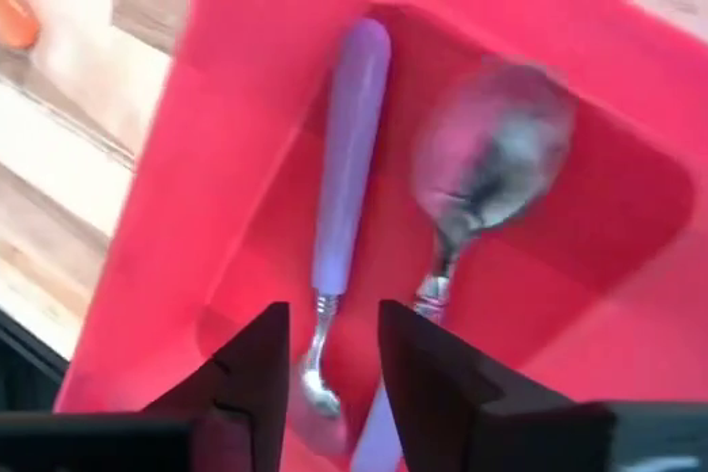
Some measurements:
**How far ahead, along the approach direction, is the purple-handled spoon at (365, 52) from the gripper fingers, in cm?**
It's 4.4 centimeters.

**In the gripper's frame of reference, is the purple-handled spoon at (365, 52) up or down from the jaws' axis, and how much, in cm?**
The gripper should go 6.3 centimeters up.

